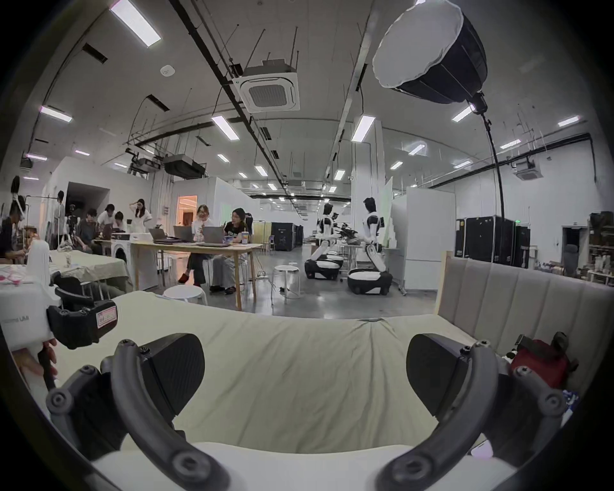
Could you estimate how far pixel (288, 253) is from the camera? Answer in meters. 7.532 meters
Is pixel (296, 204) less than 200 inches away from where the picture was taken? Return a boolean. false
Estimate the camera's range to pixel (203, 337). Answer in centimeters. 59.6 centimeters
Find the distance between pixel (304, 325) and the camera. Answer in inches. 31.7 inches
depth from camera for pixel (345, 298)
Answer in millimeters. 2544 millimeters
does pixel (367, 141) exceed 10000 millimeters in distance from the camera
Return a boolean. false
